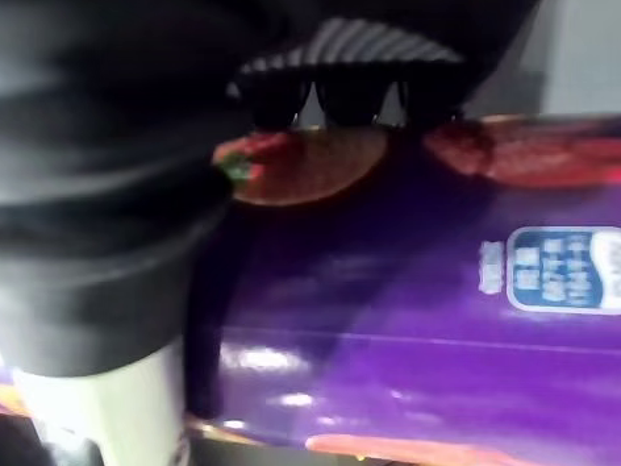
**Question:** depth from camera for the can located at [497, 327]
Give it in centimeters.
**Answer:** The camera is 6.9 cm from the can located at [497, 327].

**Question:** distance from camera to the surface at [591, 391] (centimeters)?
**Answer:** 6.7 cm or so.

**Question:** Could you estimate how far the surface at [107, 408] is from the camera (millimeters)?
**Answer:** It's 62 mm away.

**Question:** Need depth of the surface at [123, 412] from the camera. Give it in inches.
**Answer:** 2.5 in or so.

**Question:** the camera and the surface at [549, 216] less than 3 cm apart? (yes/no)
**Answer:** No

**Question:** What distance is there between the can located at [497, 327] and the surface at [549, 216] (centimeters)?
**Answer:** It's about 2.1 cm.

